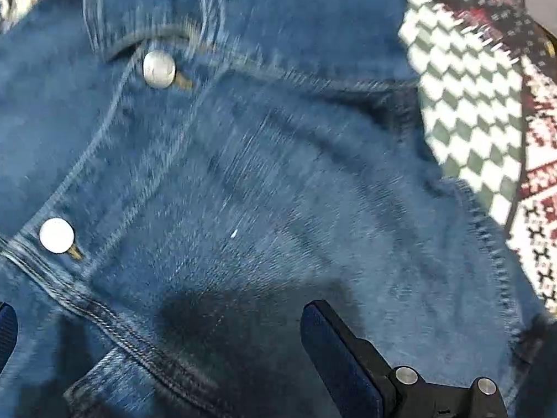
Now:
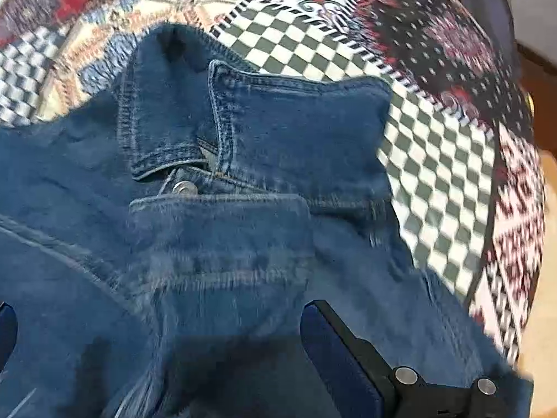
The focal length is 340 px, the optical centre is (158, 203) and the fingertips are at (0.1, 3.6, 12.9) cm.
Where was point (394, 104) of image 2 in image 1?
[410, 7]
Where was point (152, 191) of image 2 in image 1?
[119, 70]
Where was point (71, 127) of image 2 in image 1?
[34, 18]
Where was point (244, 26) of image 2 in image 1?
out of view
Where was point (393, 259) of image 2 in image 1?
[423, 164]
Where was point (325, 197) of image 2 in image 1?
[337, 76]
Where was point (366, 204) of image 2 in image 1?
[389, 89]
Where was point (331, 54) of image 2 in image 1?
out of view
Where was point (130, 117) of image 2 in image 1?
out of view
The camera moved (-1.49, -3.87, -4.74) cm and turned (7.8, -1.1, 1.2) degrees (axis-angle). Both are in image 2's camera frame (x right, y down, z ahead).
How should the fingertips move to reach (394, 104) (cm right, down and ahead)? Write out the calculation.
Match in image 1: (410, 7)
Lens distortion: too large to triangulate
Depth by eye ≈ 22.5 cm
Right of the camera ≈ 19.7 cm
Down from the camera ≈ -8.2 cm
From the fingertips = (right, down, depth) - fingertips = (19.7, -8.2, 22.5) - (0.1, 3.6, 12.9) = (19.6, -11.8, 9.6) cm
Would closing now pinch that exact spot? no
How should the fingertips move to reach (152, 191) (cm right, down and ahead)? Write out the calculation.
Match in image 1: (119, 70)
Lens distortion: too large to triangulate
Depth by eye ≈ 23.4 cm
Right of the camera = (x - centre x) × depth / focal length = (152 - 158) × 23.4 / 340 = -0.4 cm
Down from the camera = (y - centre y) × depth / focal length = (191 - 203) × 23.4 / 340 = -0.8 cm
From the fingertips = (right, down, depth) - fingertips = (-0.4, -0.8, 23.4) - (0.1, 3.6, 12.9) = (-0.5, -4.4, 10.5) cm
Would closing now pinch that exact spot? no
